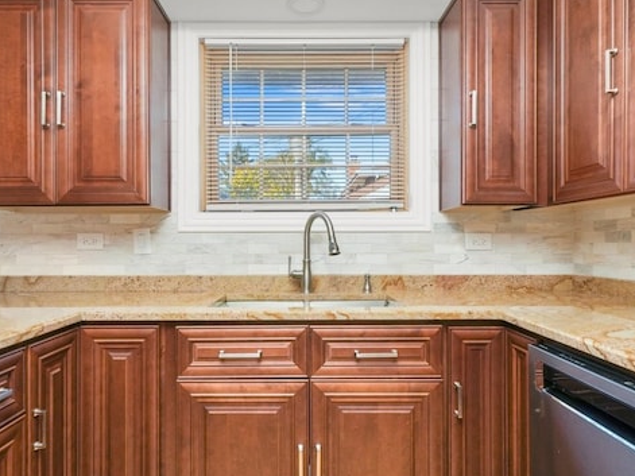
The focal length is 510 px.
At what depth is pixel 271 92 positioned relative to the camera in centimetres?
253

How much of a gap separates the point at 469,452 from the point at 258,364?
0.80 meters

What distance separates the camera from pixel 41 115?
198cm

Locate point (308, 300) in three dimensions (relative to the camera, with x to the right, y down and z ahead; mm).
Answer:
(-45, 282, 2316)

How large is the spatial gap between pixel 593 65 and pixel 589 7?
0.20 meters

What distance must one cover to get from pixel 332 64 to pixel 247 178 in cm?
69

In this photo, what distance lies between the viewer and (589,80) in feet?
5.89

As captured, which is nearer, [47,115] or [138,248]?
[47,115]

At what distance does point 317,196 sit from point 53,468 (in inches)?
62.1

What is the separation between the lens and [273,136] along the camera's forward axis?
8.34ft

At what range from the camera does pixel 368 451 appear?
1785 millimetres

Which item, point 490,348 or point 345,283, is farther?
point 345,283

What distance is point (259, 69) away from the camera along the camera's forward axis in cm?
252

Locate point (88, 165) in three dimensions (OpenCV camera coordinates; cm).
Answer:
(-92, -29, 202)

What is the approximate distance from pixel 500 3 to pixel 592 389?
1542mm

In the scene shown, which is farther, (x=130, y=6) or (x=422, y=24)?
(x=422, y=24)

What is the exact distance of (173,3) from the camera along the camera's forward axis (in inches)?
85.9

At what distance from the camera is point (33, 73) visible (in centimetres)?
199

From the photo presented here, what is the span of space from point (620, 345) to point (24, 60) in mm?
2219

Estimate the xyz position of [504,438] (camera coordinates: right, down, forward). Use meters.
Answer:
(0.64, 0.69, 1.79)

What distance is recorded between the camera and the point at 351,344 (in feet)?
5.91
